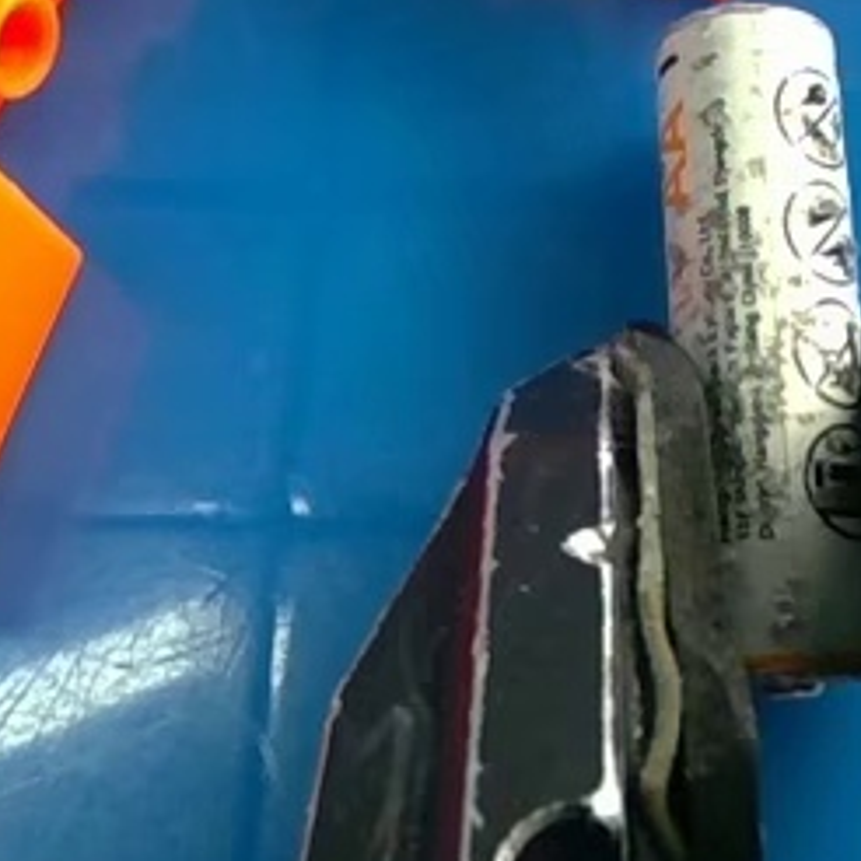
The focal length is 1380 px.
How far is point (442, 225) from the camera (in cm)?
11.4
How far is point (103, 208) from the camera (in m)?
0.115
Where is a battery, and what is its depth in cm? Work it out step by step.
Position in the image: (757, 225)
Edge pixels: (683, 347), (860, 332)
Apparent size = √((860 - 683)² + (347 - 332)²) = 178 px
Physical size ≈ 1.2 cm
Distance = focal length · physical size / apparent size = 1380 · 1.2 / 178 = 9.3 cm
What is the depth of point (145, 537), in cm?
10.5
